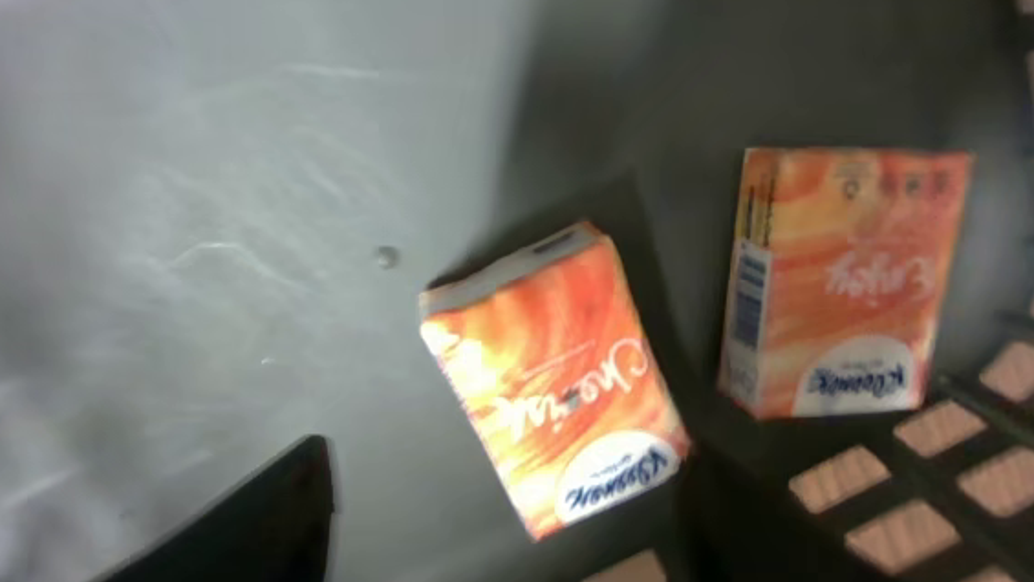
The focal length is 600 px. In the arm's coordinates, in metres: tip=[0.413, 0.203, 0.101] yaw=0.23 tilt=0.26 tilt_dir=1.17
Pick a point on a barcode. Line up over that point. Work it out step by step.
Barcode: at (754, 269)
Going straight down, the gripper lands at: (465, 349)
Error right in the picture ~ 0.080 m
Error up in the picture ~ 0.014 m
Picture right, in the arm's axes = (cos(yaw), sin(yaw)) = (cos(0.23), sin(0.23)) = (0.974, 0.228)
Picture up, in the arm's axes = (-sin(yaw), cos(yaw)) = (-0.228, 0.974)
Move = error right * picture right + error up * picture up = 0.080 * (0.974, 0.228) + 0.014 * (-0.228, 0.974) = (0.075, 0.032) m
Target = tip + move = (0.413, 0.203) + (0.075, 0.032) = (0.488, 0.235) m
Distance to move = sqrt(0.075**2 + 0.032**2) = 0.082 m
Lined up before the move (within 0.02 m)? 0.082 >= 0.02, so no
